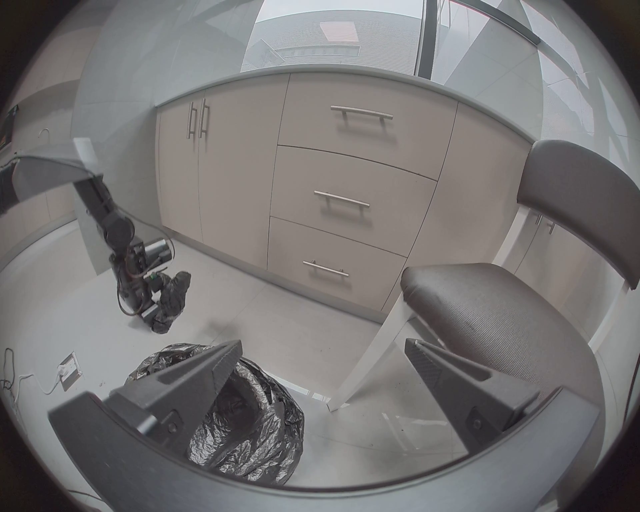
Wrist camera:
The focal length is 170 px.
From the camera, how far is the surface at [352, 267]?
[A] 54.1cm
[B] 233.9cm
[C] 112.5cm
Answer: A
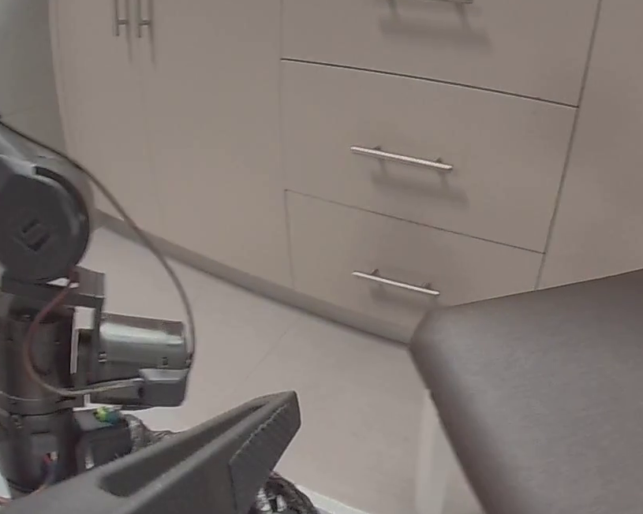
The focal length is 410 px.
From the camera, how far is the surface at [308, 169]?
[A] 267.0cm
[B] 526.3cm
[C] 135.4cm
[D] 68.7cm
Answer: D
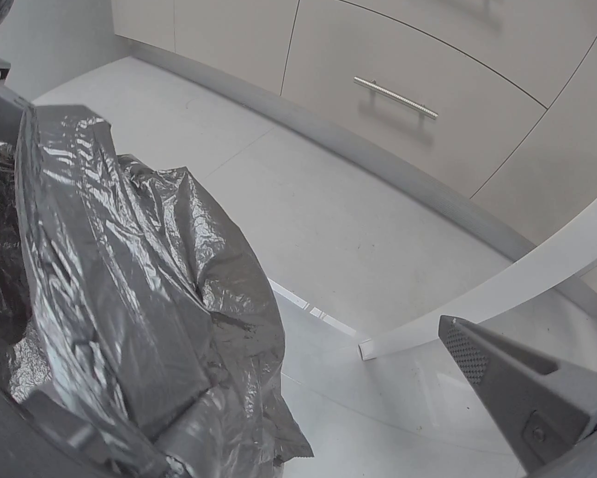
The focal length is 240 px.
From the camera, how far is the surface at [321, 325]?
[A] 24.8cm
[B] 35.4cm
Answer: B
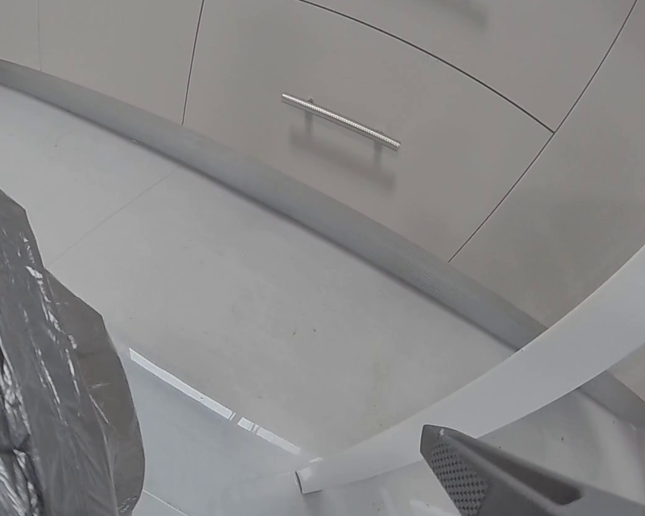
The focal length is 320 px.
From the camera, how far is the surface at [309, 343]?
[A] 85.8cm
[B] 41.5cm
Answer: B
